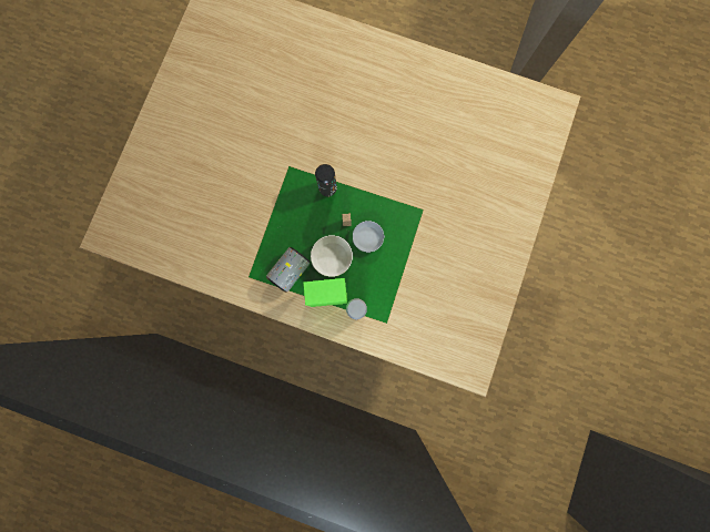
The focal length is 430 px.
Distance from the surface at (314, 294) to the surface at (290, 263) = 0.15 meters
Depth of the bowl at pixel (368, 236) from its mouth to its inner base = 0.02 meters
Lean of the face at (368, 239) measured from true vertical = 90°
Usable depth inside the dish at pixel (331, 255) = 0.05 meters
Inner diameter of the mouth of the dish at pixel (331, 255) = 0.11 meters
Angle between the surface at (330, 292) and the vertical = 90°
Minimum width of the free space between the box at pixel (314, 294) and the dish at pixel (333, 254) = 0.02 meters
